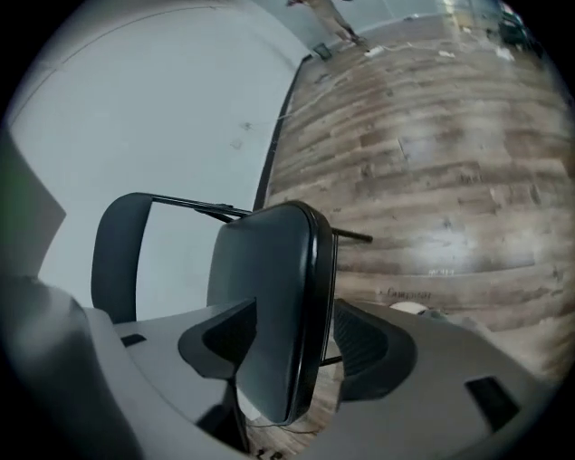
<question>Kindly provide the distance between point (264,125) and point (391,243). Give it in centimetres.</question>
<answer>About 127.7 cm</answer>
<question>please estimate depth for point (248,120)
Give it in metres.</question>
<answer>About 0.921 m</answer>
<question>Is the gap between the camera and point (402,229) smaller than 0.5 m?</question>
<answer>Yes</answer>
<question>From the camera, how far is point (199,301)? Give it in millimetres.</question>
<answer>About 689 mm</answer>
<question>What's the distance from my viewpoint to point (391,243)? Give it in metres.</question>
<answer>About 0.340 m</answer>
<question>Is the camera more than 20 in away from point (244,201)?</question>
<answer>Yes</answer>
